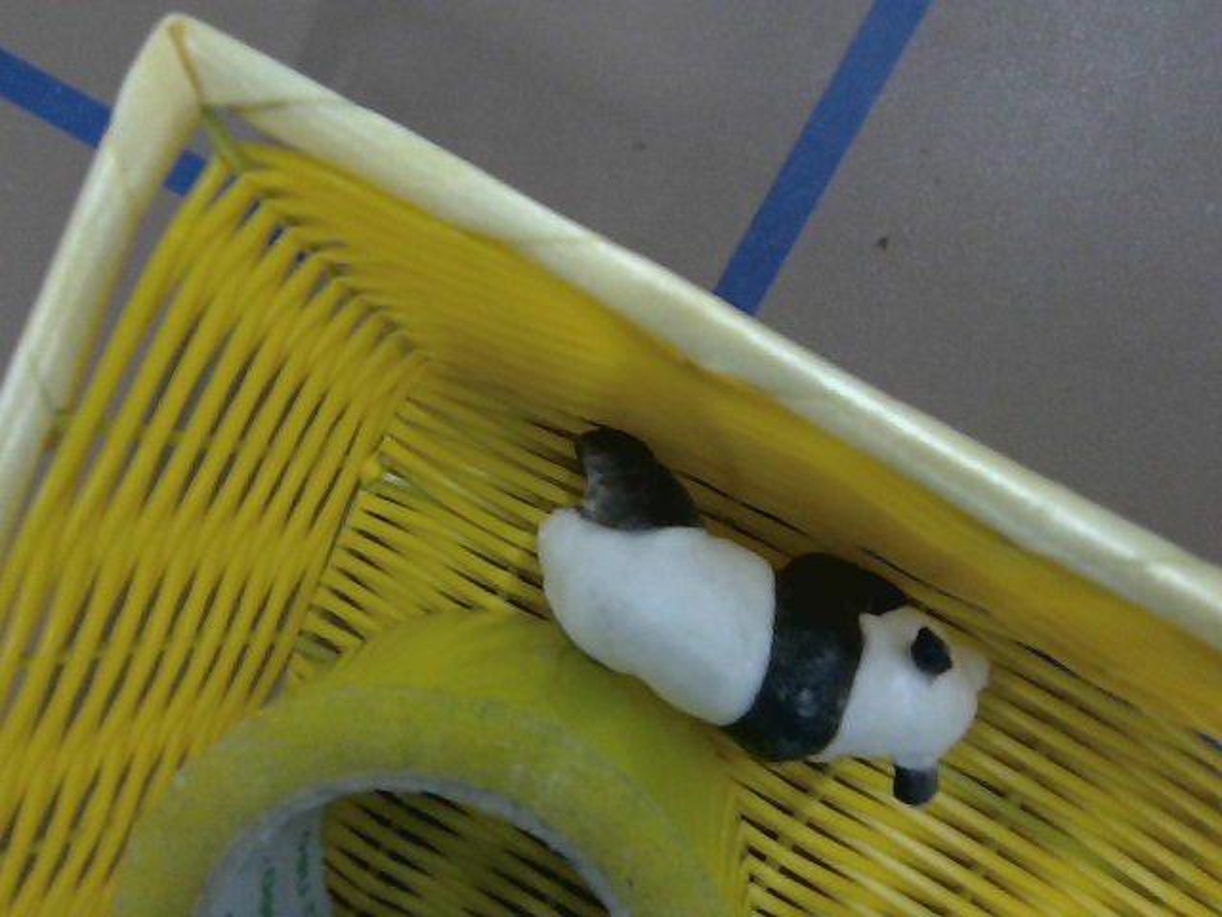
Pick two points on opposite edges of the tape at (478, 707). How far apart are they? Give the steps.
Real size ≈ 10.0 cm
Opposite edges: (186, 764), (720, 764)
Size in pixels = 720 − 186 = 534 px
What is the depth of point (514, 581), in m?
0.19
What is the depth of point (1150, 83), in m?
0.17
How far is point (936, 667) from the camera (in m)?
0.14
